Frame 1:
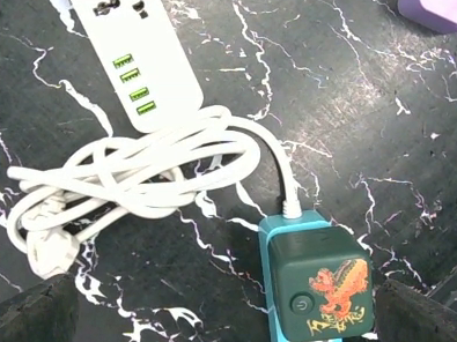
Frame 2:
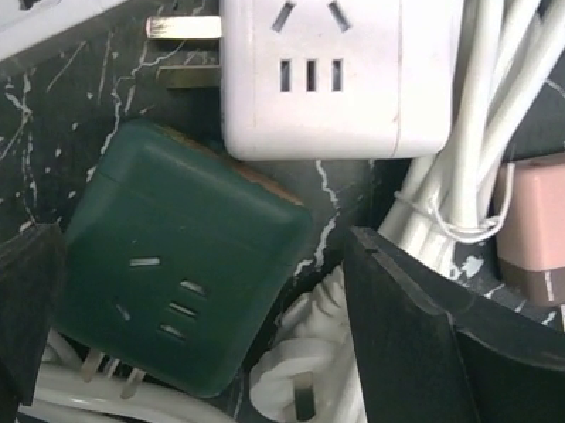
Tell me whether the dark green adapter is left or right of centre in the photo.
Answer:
left
